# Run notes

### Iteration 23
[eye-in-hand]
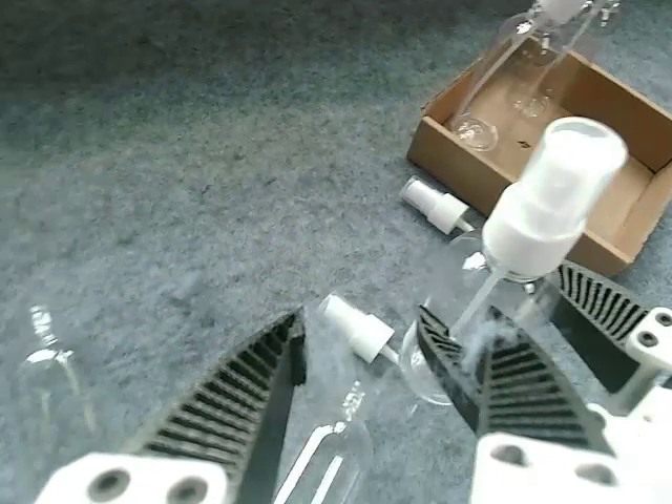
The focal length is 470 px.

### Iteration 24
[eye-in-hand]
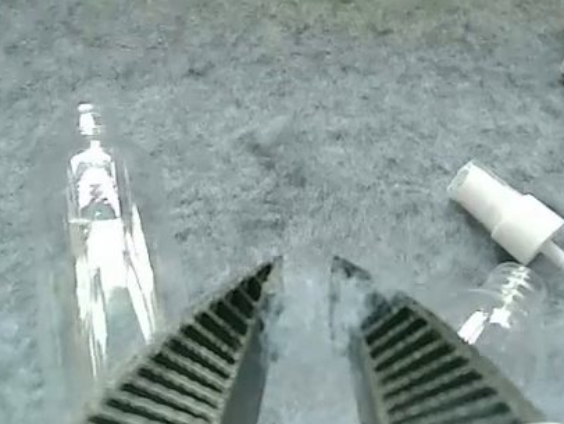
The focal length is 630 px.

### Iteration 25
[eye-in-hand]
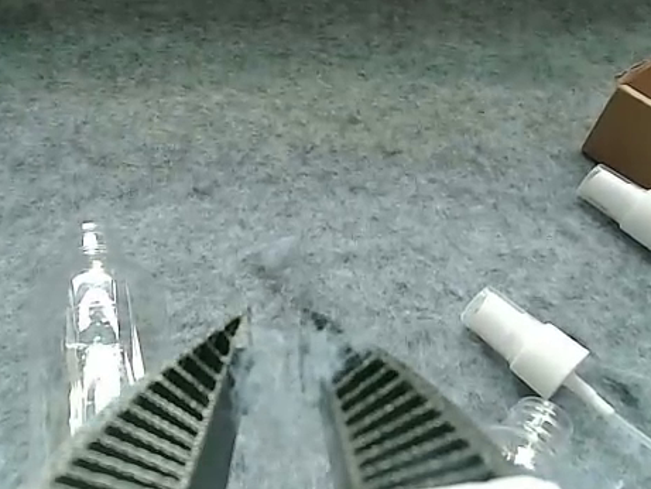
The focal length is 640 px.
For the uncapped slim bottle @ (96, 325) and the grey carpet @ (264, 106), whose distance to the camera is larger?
The grey carpet
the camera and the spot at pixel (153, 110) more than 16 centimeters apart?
Yes
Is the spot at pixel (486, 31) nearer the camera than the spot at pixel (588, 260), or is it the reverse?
The spot at pixel (588, 260)
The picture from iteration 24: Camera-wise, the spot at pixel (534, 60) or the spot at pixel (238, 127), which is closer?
The spot at pixel (238, 127)
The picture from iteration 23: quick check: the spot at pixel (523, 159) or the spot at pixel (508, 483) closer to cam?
The spot at pixel (508, 483)
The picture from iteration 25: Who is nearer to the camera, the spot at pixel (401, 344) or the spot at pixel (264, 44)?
The spot at pixel (401, 344)
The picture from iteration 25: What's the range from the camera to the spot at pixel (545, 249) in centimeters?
28.4 centimeters
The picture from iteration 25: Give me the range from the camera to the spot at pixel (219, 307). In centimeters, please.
23.3 centimeters
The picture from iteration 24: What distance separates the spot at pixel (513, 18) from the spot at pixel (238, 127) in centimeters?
16.5 centimeters
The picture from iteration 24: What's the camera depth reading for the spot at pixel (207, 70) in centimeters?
27.6 centimeters
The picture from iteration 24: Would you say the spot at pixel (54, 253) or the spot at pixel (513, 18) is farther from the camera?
The spot at pixel (513, 18)
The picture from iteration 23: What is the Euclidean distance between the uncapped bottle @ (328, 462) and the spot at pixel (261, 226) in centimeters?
14.0 centimeters
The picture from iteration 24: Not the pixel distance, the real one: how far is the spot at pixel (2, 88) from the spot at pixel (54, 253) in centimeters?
8.1 centimeters
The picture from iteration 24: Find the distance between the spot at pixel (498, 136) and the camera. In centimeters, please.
27.2 centimeters
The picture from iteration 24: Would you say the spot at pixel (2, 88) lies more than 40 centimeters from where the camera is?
No
